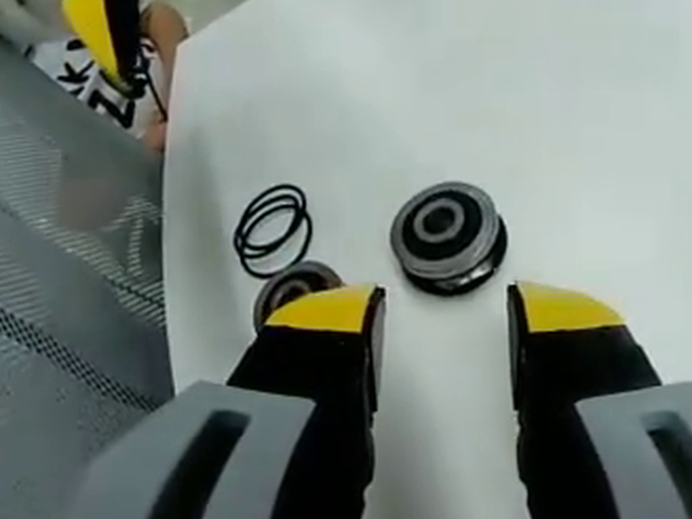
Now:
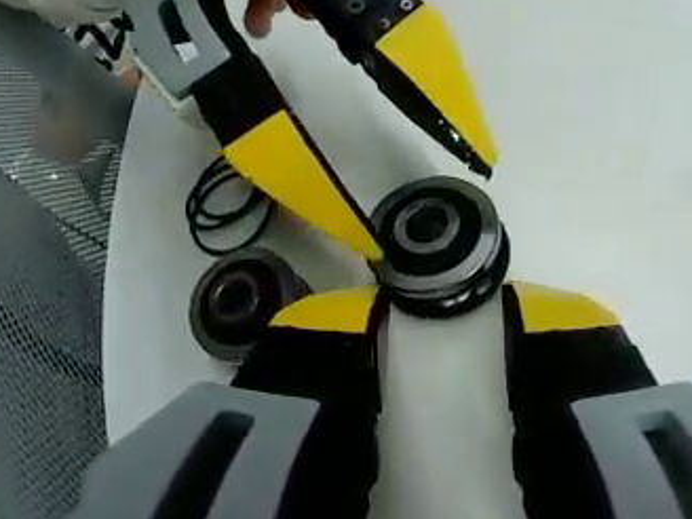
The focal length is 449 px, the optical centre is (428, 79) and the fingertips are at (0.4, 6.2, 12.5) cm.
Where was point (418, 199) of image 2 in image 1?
[433, 201]
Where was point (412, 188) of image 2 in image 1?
[428, 196]
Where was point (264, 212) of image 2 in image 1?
[304, 234]
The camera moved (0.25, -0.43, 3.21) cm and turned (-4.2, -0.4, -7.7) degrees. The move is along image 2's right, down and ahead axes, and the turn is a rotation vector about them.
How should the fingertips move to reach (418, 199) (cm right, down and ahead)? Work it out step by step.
In image 1: (433, 201)
Lens distortion: small
Without the rotation = (433, 201) rotated by (4.2, 0.4, 7.7) degrees = (422, 166)
Disparity in y = 166 − 199 = -33 px
Pixels from centre = 166 − 79 = 87 px
Depth = (focal length × move down − pixels from centre × move ahead) ÷ disparity = (449 × (-0.43) − 87 × 3.21) ÷ (-33) = (-193.07 − 279.27) ÷ (-33) = -472.34 ÷ (-33) = 14.3 cm
Right of the camera = (x − centre x) × depth ÷ focal length = (418 − 428) × 14.3 ÷ 449 = -0.3 cm
Down from the camera = (y − centre y) × depth ÷ focal length = (199 − 79) × 14.3 ÷ 449 = 3.8 cm
From the fingertips = (right, down, depth) − fingertips = (-0.3, 3.8, 14.3) − (0.4, 6.2, 12.5) = (-0.7, -2.4, 1.8) cm
Is that point where the fingertips would close? no
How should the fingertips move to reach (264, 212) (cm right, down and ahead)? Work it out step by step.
In image 1: (304, 234)
Lens distortion: large, but it has little effect on this depth
Without the rotation = (304, 234) rotated by (4.2, 0.4, 7.7) degrees = (293, 181)
Disparity in y = 181 − 212 = -31 px
Pixels from centre = 181 − 79 = 102 px
Depth = (focal length × move down − pixels from centre × move ahead) ÷ disparity = (449 × (-0.43) − 102 × 3.21) ÷ (-31) = (-193.07 − 327.42) ÷ (-31) = -520.49 ÷ (-31) = 16.8 cm
Right of the camera ≈ -6.6 cm
Down from the camera ≈ 5.4 cm
From the fingertips = (right, down, depth) − fingertips = (-6.6, 5.4, 16.8) − (0.4, 6.2, 12.5) = (-7.0, -0.8, 4.3) cm
Is that point where the fingertips would close? no
